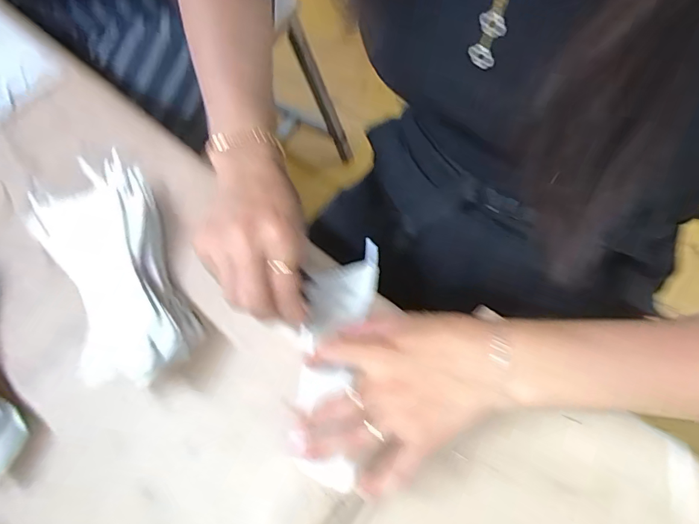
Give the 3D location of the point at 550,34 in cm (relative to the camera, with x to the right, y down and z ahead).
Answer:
(8.5, -9.6, 17.6)

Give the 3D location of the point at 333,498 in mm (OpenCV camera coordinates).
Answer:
(-10, 160, 295)

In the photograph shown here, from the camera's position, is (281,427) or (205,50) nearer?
(281,427)

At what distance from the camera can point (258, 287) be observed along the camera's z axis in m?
0.29

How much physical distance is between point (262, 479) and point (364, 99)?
1402 mm

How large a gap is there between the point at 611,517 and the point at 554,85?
0.974ft

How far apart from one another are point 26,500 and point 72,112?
14.43 inches

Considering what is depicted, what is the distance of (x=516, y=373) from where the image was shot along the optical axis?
25.1 centimetres

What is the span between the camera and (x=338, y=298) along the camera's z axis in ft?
1.12

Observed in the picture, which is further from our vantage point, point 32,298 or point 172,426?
point 32,298

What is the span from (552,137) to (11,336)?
0.41 m

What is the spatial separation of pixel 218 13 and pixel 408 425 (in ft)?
1.10

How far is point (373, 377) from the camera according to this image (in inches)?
10.84

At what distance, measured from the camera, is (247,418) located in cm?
31.7

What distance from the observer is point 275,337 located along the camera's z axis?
33.7 centimetres

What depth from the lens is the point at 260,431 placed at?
31.2 cm

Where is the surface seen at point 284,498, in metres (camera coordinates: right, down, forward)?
(-0.043, 0.160, 0.297)

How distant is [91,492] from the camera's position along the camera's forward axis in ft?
1.00

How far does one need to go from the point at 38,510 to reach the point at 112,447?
0.06m

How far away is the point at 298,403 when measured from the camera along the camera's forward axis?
0.32 metres

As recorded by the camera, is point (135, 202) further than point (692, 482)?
Yes
